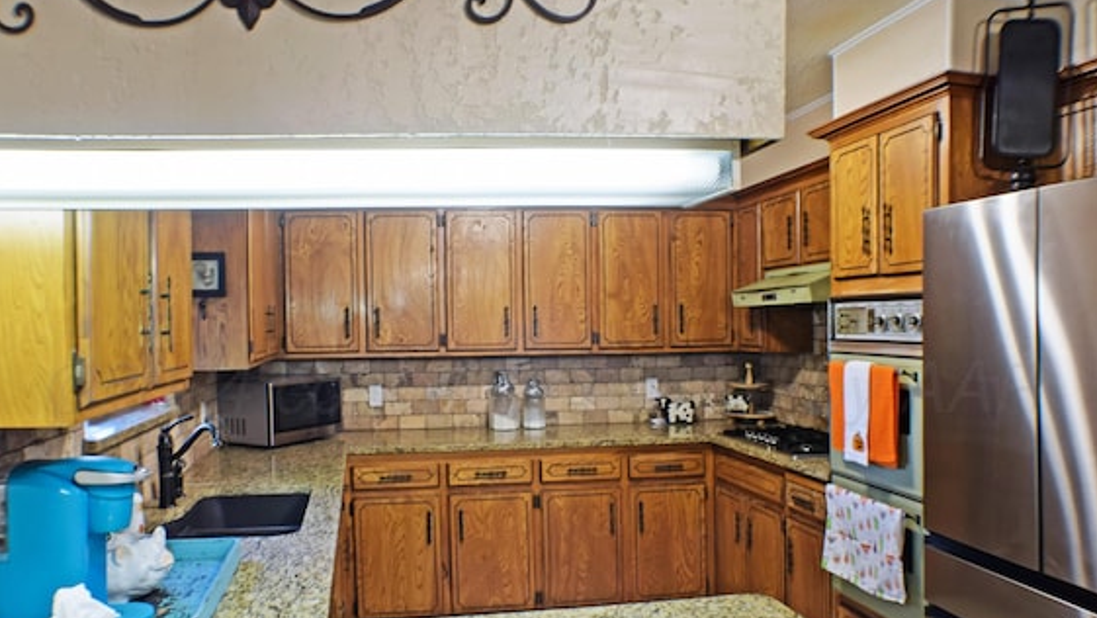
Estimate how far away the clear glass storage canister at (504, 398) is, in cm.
423.4
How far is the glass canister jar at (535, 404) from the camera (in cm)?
427.3
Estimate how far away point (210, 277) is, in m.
3.209
